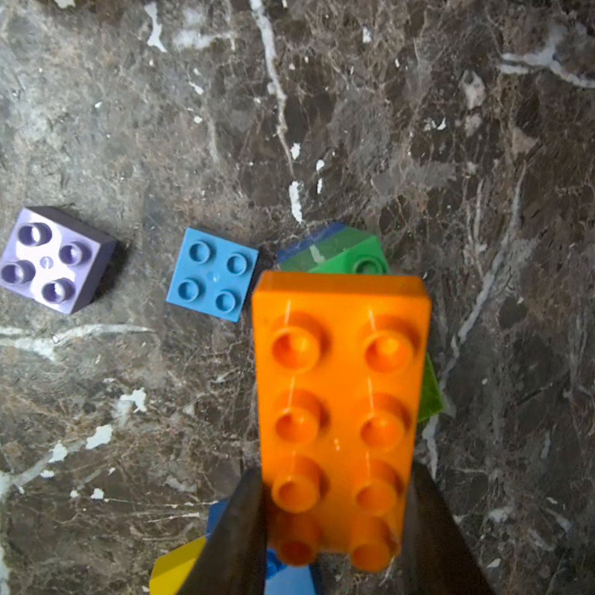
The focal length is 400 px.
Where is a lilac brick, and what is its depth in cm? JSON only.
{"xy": [57, 252], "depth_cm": 16.0}
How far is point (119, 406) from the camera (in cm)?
19.2
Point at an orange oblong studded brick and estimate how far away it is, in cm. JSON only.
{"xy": [342, 330], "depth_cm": 7.0}
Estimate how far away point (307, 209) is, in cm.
19.3
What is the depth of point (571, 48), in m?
0.203
